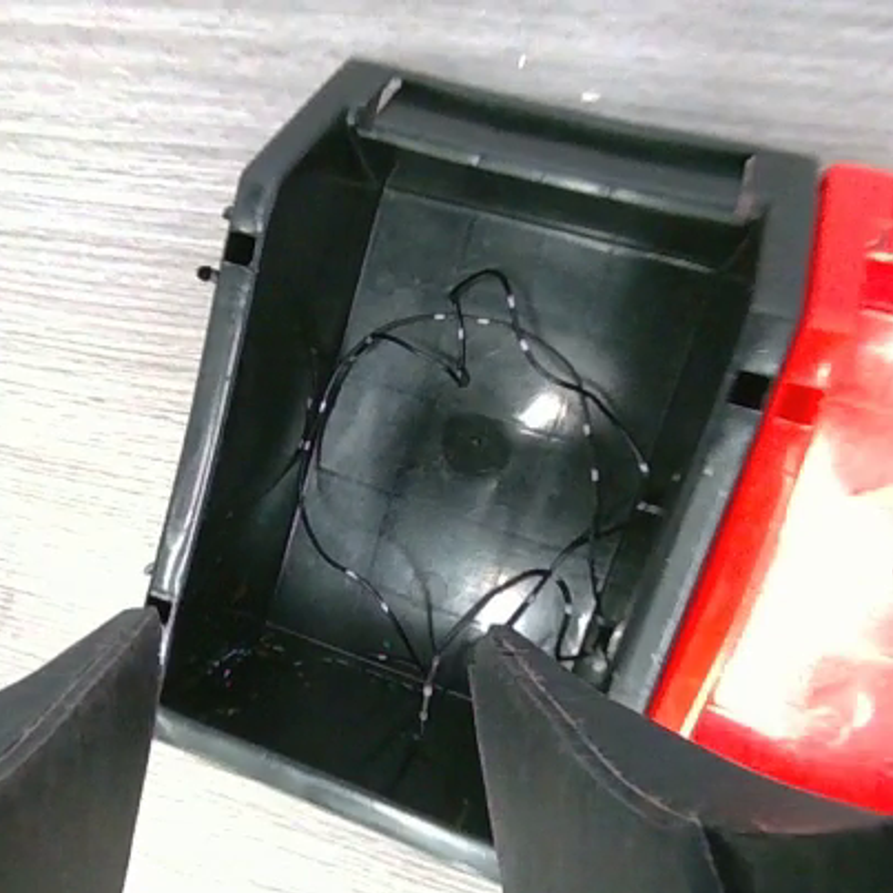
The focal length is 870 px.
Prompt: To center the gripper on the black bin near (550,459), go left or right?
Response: Right.

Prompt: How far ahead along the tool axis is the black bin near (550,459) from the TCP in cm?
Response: 9.9 cm.

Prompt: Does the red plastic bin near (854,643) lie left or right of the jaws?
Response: Right.

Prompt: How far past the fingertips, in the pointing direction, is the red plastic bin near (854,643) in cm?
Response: 4.9 cm.

